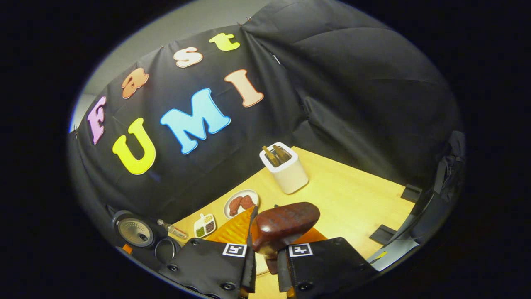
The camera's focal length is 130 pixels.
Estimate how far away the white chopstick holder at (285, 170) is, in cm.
49.2
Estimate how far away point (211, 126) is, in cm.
71.3
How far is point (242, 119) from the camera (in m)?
0.790
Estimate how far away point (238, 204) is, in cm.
58.8
